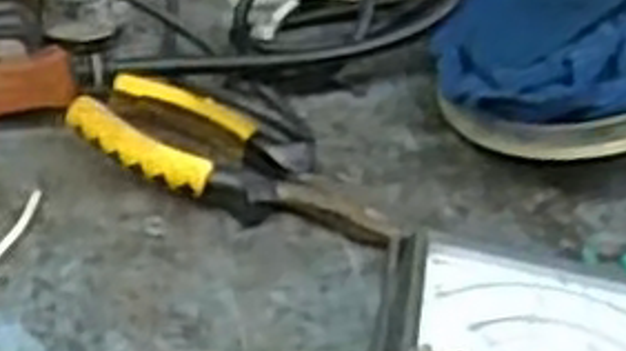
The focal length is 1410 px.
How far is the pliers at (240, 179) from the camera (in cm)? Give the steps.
Edges: (70, 102), (399, 235)
Real span parallel to the image plane: about 14.5 cm
Span in pixels = sqrt((399 - 70)^2 + (235 - 102)^2) = 355 px
Depth = focal length * real span / span in pixels = 1410 * 14.5 / 355 = 57.6 cm
